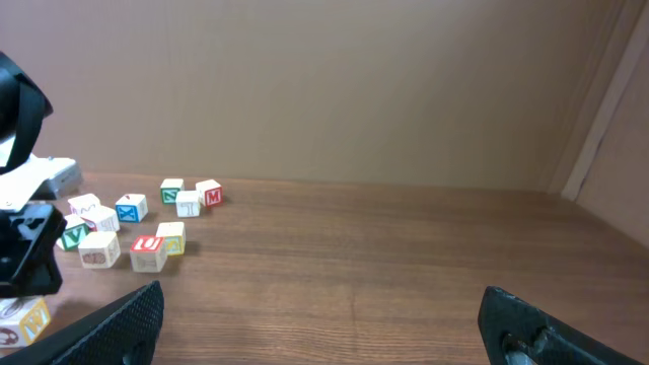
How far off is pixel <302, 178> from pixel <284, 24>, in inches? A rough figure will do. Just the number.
11
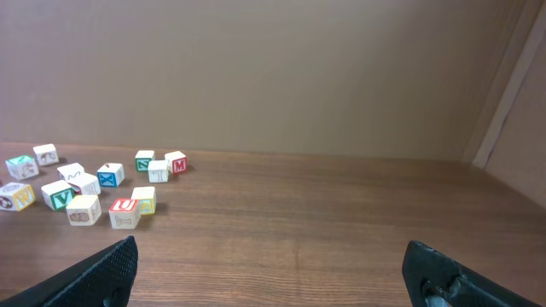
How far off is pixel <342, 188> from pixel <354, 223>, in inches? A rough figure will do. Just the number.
4
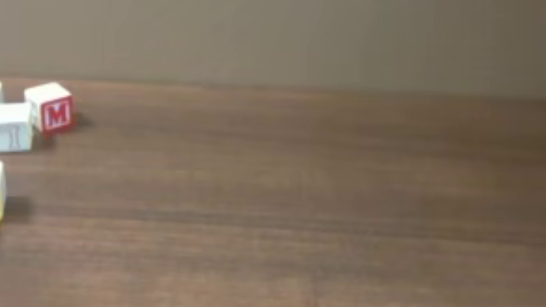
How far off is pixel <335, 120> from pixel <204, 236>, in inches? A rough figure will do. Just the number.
9
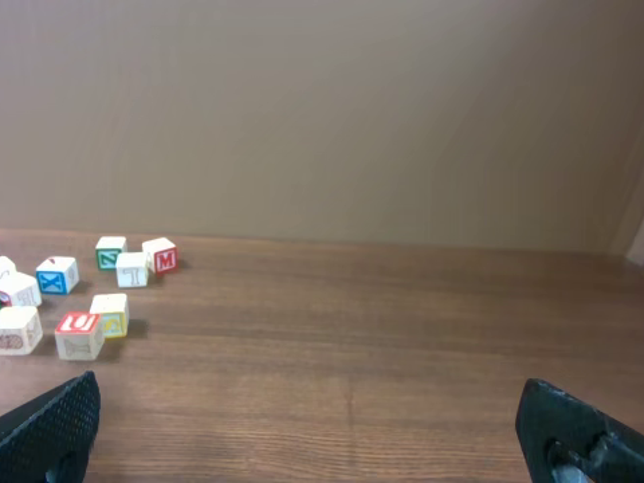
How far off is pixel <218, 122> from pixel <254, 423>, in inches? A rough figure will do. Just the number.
15
